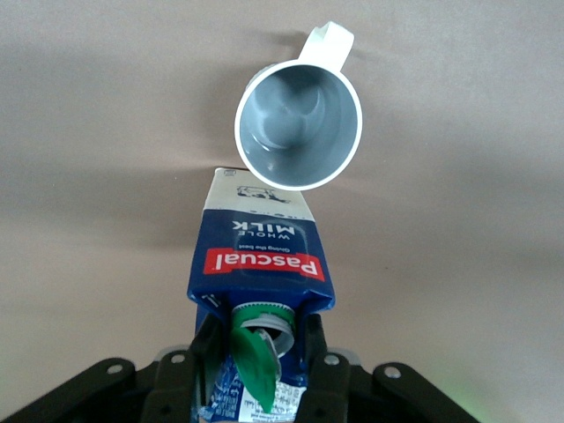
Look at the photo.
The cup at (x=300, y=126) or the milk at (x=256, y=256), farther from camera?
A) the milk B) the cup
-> B) the cup
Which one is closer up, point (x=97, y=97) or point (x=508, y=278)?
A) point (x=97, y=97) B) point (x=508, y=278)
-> A) point (x=97, y=97)
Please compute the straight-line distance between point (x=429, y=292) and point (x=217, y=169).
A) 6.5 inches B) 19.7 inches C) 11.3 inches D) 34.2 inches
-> C) 11.3 inches
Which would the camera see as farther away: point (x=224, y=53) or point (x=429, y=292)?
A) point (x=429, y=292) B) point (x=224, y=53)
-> A) point (x=429, y=292)
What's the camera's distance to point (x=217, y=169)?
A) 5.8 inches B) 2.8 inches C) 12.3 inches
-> C) 12.3 inches
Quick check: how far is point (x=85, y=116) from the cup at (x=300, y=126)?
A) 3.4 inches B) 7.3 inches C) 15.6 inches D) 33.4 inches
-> B) 7.3 inches
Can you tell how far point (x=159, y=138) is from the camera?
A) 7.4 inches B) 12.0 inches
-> B) 12.0 inches
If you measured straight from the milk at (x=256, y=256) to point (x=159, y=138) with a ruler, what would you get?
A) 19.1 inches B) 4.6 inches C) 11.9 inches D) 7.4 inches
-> D) 7.4 inches
